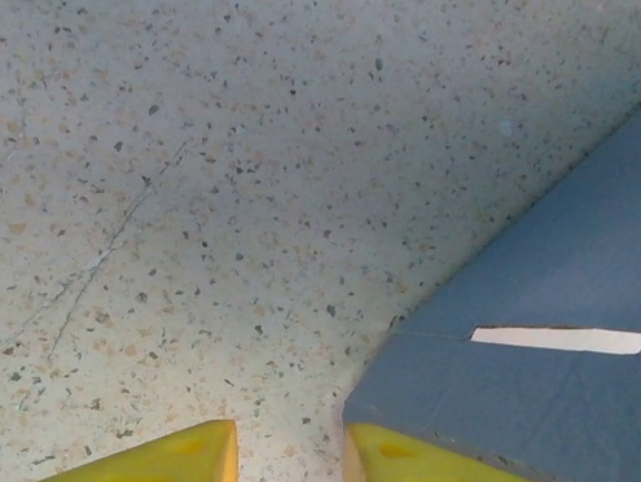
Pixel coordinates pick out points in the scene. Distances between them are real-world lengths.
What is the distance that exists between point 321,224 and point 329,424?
7.2 centimetres

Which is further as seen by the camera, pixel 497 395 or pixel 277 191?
pixel 277 191

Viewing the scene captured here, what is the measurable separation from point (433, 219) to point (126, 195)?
0.118 metres

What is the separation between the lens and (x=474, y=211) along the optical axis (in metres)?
0.215

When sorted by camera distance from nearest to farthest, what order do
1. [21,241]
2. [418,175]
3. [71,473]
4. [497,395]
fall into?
[71,473]
[497,395]
[21,241]
[418,175]

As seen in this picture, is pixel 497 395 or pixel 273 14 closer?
pixel 497 395

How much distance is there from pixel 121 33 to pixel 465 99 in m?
0.143

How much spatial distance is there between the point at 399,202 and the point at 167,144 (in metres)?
0.092

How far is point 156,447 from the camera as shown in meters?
0.075

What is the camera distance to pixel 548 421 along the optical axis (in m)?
0.109

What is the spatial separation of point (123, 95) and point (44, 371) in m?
0.098

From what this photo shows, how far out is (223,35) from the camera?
0.195 metres

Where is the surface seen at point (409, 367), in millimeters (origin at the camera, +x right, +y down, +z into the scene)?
(29, 41, 165)

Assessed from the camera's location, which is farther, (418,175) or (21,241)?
(418,175)

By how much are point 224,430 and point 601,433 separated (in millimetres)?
72

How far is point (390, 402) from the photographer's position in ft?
0.510

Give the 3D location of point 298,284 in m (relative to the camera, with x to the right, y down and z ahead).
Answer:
(-0.008, 0.016, 0.183)

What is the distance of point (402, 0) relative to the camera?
0.744ft

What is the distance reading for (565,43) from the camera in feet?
0.831

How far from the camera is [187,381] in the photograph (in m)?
0.163

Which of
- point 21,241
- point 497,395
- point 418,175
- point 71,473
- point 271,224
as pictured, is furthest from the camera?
point 418,175

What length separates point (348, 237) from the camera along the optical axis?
0.194 meters

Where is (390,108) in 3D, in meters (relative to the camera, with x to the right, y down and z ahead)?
(0.028, -0.054, 0.213)
